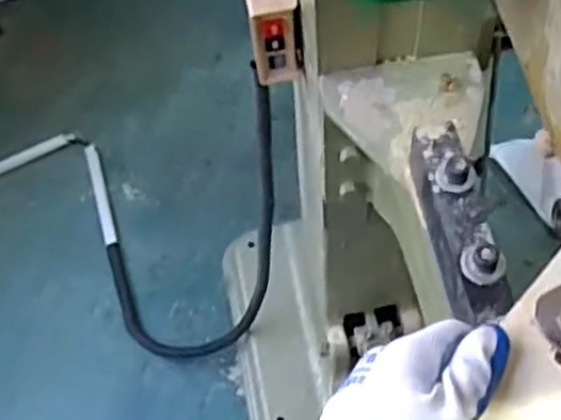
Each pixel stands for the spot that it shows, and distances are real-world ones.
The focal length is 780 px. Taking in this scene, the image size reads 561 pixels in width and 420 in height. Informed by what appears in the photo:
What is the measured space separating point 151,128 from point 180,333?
0.512 meters

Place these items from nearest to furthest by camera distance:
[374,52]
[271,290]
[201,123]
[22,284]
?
1. [374,52]
2. [271,290]
3. [22,284]
4. [201,123]

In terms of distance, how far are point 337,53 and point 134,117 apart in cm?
112.5

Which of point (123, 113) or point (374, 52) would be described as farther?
point (123, 113)

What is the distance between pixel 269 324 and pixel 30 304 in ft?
1.644

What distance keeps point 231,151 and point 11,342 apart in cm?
60.9

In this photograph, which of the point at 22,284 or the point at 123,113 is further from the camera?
the point at 123,113

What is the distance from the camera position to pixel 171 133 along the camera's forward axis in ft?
5.832

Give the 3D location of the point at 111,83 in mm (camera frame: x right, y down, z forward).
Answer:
(-392, -294, 1817)

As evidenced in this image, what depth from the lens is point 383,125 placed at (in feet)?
2.374

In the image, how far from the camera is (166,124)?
1.785 m

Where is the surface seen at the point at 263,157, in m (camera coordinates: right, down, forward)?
(-0.022, -0.071, 1.050)

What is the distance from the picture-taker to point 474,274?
0.574m

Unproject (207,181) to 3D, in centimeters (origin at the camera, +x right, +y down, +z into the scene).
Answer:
(-16.0, -6.2, 170.7)

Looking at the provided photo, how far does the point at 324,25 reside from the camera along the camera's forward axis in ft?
2.320

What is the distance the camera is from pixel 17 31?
1898 millimetres

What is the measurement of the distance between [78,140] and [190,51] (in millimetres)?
339

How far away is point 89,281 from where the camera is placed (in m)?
1.588

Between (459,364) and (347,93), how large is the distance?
1.271ft

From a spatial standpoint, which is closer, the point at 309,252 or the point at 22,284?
the point at 309,252

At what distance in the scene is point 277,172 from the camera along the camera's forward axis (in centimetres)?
145.7

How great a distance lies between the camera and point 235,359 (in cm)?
147.7

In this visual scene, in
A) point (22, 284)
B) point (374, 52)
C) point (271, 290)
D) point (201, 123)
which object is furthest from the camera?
point (201, 123)
